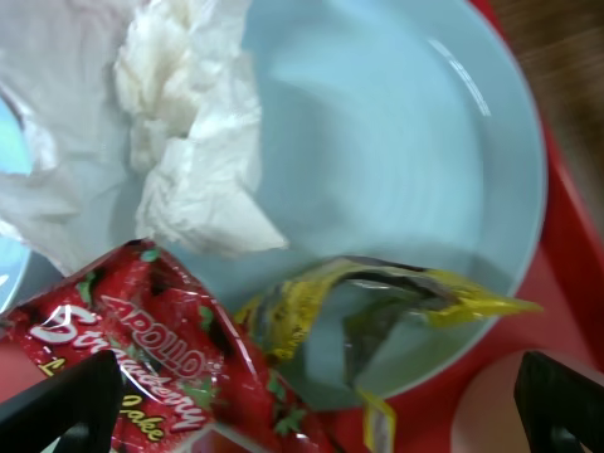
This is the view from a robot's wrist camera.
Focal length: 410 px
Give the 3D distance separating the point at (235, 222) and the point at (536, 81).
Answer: about 15.7 centimetres
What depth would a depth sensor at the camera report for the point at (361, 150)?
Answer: about 17.8 centimetres
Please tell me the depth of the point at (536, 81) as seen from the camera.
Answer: about 18.6 centimetres
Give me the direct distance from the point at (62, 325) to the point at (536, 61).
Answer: about 21.8 centimetres
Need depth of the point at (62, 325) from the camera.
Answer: about 11.4 centimetres
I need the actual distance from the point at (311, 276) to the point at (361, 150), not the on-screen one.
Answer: about 6.3 centimetres
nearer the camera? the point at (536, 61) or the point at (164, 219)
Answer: the point at (164, 219)
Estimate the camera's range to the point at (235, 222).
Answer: about 13.4 centimetres
